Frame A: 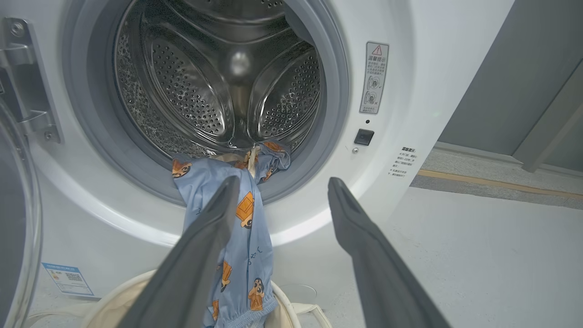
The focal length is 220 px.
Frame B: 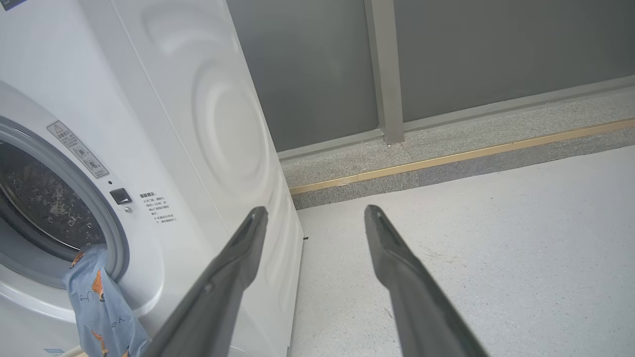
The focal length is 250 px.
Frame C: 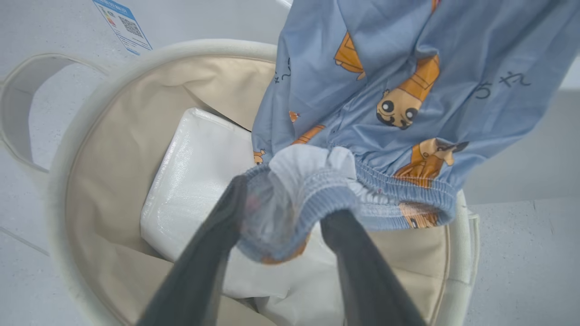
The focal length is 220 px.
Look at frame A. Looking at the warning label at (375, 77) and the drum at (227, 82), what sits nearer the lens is the warning label.
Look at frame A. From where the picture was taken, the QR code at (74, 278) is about 385 millimetres away.
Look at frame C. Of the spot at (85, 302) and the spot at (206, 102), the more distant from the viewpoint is the spot at (206, 102).
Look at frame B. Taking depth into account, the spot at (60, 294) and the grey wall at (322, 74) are 1067 millimetres apart.
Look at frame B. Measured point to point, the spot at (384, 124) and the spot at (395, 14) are 438 millimetres apart.
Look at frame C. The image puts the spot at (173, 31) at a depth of 262 millimetres.
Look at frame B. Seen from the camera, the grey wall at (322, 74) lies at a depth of 1065 millimetres.
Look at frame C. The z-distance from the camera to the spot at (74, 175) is 169 millimetres.
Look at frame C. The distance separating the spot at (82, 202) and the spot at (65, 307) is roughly 237 millimetres.
